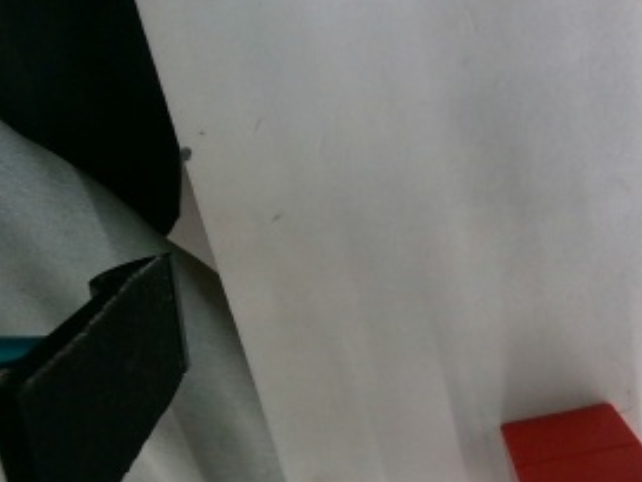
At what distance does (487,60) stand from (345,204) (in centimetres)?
4.9

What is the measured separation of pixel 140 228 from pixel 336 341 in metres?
0.14

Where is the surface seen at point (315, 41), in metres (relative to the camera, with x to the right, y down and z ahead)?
(-0.001, -0.047, 0.123)

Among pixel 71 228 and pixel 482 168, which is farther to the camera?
pixel 71 228

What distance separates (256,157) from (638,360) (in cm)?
11.7

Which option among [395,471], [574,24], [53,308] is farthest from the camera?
[53,308]

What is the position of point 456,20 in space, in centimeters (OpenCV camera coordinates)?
(3.2, -5.2, 11.9)

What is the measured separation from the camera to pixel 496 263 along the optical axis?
0.429 ft

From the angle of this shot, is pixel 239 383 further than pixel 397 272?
Yes

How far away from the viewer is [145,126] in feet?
0.85

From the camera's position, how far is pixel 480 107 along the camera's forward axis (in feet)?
0.40

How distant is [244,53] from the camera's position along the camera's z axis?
12.5cm

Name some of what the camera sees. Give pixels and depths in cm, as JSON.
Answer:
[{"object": "red block", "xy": [593, 471], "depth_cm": 11.3}]

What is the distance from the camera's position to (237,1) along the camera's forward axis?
0.12 m

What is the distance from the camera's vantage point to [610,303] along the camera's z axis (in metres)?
0.13

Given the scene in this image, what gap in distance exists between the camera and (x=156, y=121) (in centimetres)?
26.1

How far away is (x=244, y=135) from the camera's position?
129mm

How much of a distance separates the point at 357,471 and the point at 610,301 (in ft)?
0.28
